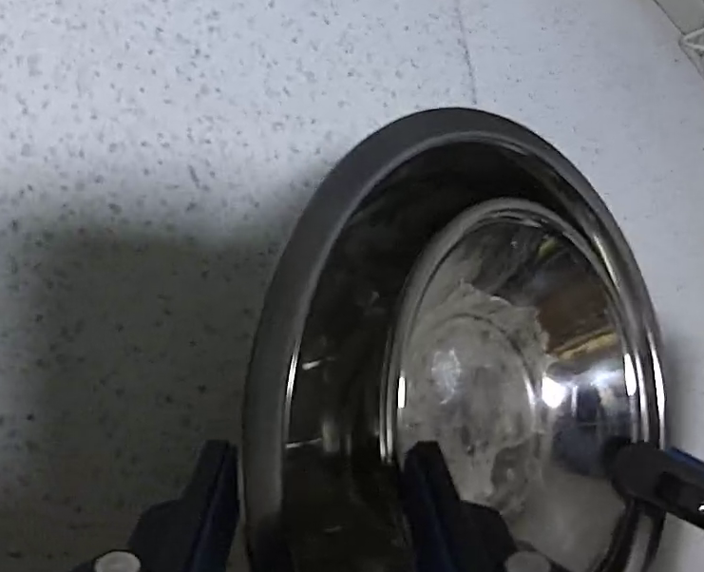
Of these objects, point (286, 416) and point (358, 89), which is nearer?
point (286, 416)

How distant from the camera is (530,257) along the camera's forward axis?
175 mm

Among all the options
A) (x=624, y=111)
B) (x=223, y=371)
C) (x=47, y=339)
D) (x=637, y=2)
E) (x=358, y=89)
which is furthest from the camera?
(x=637, y=2)

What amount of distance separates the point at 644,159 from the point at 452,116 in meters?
0.306

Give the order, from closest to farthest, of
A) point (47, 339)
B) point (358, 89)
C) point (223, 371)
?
1. point (47, 339)
2. point (223, 371)
3. point (358, 89)

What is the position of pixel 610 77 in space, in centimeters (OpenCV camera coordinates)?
(18.9, -15.2, 37.7)

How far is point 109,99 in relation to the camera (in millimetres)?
145

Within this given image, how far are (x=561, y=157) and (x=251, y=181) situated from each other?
97 mm

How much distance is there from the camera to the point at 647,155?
1.280 feet

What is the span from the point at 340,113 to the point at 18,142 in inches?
4.31

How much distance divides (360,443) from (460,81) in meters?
0.179

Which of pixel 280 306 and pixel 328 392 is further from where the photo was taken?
pixel 328 392

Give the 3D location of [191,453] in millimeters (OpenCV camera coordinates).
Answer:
(-41, 43, 142)

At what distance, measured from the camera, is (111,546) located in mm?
123

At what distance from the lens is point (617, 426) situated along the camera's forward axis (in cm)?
18.4

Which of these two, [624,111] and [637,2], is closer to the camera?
[624,111]

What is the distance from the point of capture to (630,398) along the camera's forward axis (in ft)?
0.608

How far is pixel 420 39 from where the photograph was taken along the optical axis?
0.780 feet

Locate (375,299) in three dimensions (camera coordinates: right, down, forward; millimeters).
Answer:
(6, 3, 141)

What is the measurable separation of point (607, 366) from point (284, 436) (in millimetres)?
132

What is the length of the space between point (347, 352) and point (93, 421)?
64 millimetres

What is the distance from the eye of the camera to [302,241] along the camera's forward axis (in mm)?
112

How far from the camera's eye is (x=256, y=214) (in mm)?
168
